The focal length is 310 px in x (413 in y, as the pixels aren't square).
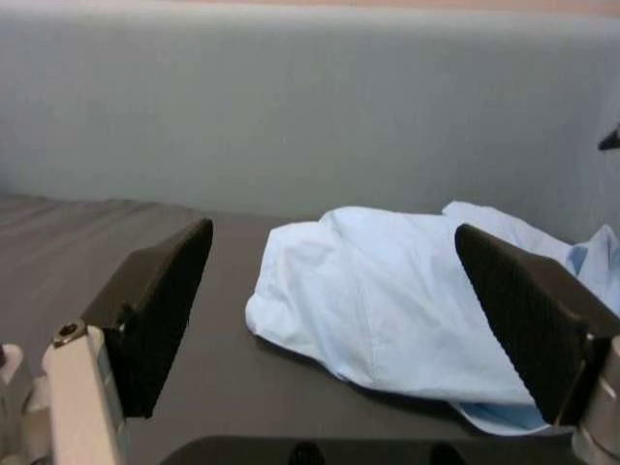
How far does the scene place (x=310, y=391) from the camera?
38.7 cm

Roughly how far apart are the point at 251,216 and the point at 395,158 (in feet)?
1.184

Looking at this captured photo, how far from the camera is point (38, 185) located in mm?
830

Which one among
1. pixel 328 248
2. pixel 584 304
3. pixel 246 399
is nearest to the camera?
pixel 584 304

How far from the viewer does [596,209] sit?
2.343 feet

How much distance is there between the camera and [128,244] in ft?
2.009

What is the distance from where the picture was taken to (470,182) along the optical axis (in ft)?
2.471

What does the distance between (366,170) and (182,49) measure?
1.547ft

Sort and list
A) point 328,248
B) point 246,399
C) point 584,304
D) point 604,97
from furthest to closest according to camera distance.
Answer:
point 604,97
point 328,248
point 246,399
point 584,304

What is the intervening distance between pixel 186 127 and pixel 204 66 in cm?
11.7

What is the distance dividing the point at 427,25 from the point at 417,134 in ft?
0.558

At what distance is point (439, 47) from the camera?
67.7 centimetres

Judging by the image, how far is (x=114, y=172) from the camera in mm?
804

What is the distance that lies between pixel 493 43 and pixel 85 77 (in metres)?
0.922

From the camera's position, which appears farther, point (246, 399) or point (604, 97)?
point (604, 97)

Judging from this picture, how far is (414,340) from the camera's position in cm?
39.4

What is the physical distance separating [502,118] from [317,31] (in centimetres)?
43.8

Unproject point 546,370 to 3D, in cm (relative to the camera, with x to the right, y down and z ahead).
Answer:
(6.6, 2.8, 8.7)

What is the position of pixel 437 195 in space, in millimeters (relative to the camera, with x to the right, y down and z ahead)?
(314, -70, 766)

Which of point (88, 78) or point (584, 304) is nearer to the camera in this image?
point (584, 304)

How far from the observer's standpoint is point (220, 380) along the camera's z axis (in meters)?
0.392

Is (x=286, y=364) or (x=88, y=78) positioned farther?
(x=88, y=78)

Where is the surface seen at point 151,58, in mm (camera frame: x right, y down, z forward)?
(-359, -301, 723)
